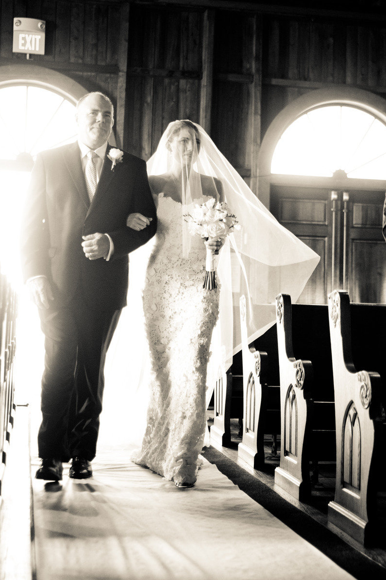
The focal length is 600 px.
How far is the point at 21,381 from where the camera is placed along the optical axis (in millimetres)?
6166

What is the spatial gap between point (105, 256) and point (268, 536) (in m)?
1.46

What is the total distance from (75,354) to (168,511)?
875 mm

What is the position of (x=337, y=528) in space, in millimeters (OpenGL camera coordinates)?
(595, -984, -2473)

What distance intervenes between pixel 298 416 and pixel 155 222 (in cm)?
125

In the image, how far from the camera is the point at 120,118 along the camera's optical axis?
7.13 m

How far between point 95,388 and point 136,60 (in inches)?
216

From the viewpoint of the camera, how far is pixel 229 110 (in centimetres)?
748

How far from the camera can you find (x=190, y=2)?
7.34m

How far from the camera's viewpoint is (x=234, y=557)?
2.03 metres

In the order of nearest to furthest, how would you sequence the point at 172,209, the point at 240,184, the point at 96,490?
the point at 96,490
the point at 172,209
the point at 240,184

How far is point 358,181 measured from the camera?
25.0ft

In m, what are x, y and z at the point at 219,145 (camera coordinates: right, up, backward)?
(0.33, 1.81, -7.41)

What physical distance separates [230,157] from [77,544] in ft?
19.6

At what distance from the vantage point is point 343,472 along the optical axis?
8.39ft

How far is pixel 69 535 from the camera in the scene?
2.17m

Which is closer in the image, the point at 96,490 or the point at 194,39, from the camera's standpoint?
the point at 96,490

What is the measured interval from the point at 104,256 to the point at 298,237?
507 cm

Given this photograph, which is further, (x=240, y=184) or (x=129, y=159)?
(x=240, y=184)

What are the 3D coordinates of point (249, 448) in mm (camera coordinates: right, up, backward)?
(356, -1000, -3786)

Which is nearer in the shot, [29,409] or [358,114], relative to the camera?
[29,409]

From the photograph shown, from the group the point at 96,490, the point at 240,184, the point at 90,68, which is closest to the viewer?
the point at 96,490

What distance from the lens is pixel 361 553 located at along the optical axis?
85.2 inches
